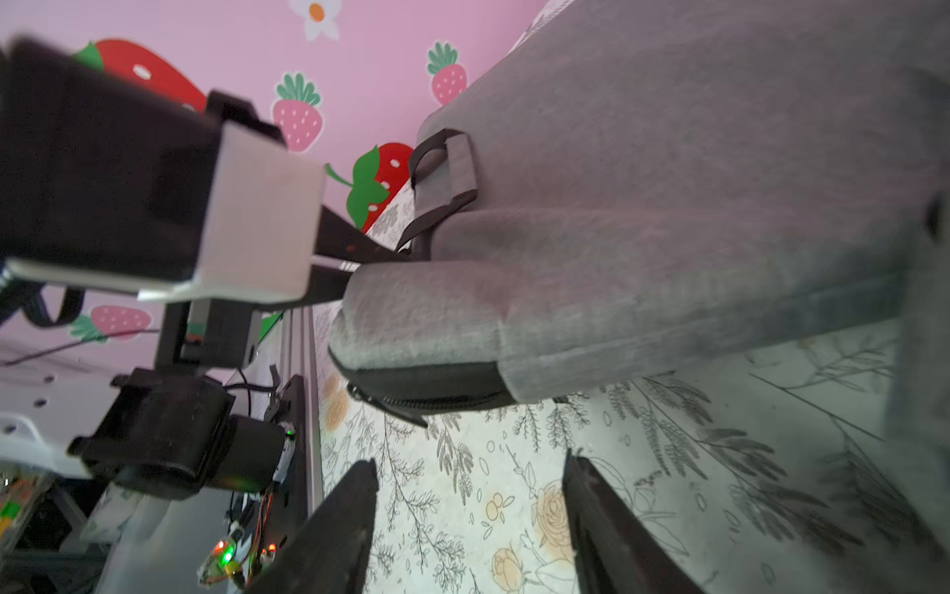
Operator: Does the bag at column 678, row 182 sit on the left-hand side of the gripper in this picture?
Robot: no
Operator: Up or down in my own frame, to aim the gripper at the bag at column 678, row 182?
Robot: up
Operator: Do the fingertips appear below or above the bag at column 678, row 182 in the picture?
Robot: below
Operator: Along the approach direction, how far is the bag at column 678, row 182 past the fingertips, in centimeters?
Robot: 9.2 cm
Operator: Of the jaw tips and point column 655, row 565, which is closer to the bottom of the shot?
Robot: point column 655, row 565
